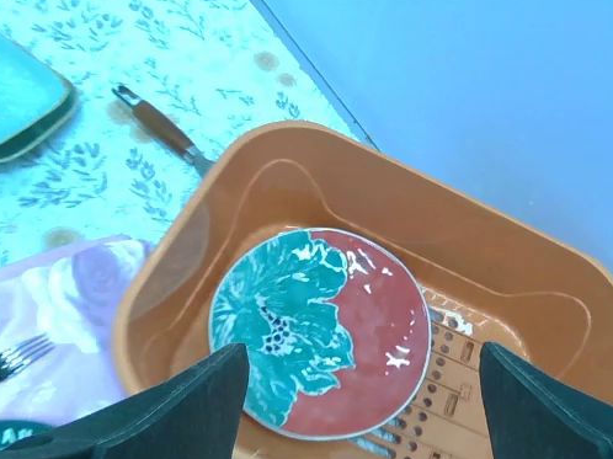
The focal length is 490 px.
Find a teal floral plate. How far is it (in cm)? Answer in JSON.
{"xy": [326, 311], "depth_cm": 49.1}
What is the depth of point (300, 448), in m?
0.451
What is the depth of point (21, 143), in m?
0.493
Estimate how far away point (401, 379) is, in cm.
46.3
